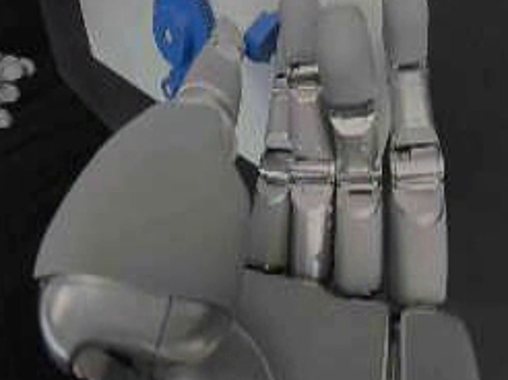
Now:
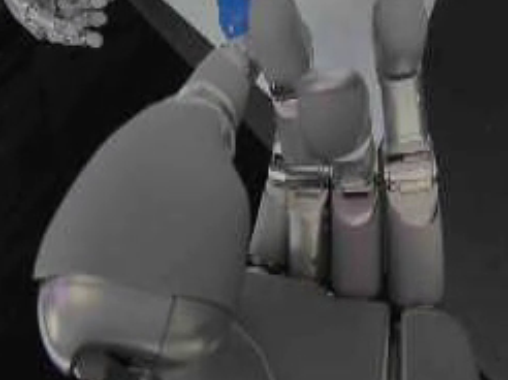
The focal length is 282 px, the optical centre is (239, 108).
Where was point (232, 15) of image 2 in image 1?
[169, 12]
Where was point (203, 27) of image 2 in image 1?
[136, 72]
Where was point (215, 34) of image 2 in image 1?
[153, 71]
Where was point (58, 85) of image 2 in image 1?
out of view
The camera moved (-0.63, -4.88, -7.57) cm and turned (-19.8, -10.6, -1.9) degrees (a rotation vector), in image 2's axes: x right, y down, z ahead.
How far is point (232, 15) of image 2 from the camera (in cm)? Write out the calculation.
Same point in image 1: (169, 12)
Lens distortion: too large to triangulate
Estimated depth: about 23.4 cm
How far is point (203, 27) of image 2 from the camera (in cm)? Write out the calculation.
Same point in image 1: (136, 72)
Lens distortion: too large to triangulate
Estimated depth: about 35.2 cm
